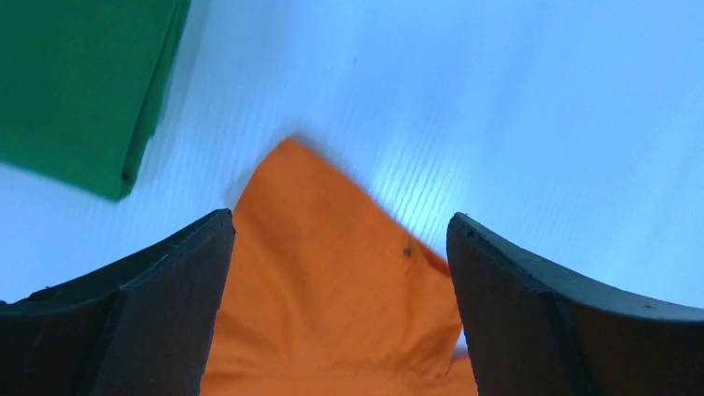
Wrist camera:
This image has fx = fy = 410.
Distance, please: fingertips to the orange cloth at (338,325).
138 mm.
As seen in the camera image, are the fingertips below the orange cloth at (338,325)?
No.
